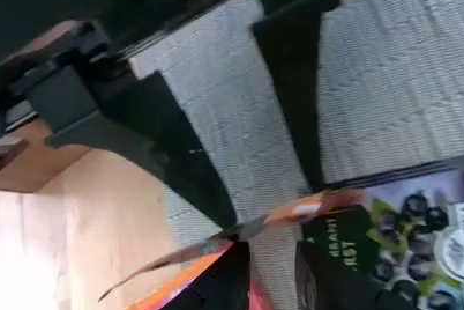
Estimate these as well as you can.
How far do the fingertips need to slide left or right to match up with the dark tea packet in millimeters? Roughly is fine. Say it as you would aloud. right by fifty-seven millimetres
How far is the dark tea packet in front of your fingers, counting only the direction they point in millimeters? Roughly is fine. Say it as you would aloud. nineteen millimetres
